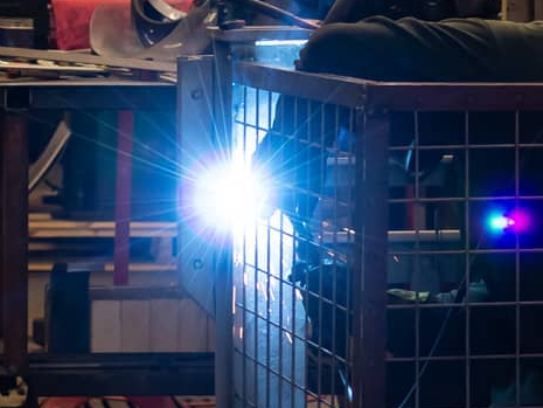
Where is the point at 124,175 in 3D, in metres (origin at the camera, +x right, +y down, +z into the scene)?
(-0.43, -0.08, 9.93)

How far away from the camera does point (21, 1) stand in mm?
18295

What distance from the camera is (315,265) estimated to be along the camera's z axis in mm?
4741

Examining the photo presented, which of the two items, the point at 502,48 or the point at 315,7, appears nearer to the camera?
the point at 502,48

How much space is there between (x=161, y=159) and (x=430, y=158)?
797 cm

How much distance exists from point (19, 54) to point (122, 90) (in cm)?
67

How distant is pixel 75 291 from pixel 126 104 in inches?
34.0

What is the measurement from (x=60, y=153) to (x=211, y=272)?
675 cm

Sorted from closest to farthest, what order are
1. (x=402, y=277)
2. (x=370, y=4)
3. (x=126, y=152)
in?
(x=370, y=4)
(x=402, y=277)
(x=126, y=152)

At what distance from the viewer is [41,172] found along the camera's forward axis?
1143cm

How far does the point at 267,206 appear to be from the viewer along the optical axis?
496 centimetres

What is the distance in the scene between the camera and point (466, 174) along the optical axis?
409 centimetres

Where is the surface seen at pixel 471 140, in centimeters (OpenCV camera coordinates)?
(29, -9, 488)

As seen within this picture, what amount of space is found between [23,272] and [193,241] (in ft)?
4.18

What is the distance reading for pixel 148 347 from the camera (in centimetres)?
807

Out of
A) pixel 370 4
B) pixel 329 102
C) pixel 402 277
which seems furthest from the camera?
pixel 402 277

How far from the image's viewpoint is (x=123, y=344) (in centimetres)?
799

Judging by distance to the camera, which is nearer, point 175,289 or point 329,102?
point 329,102

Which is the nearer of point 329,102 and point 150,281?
point 329,102

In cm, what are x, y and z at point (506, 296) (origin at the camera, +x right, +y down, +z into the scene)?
(31, 12, 450)

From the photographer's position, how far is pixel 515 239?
167 inches

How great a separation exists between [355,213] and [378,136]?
12 centimetres

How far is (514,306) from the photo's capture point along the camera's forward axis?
177 inches
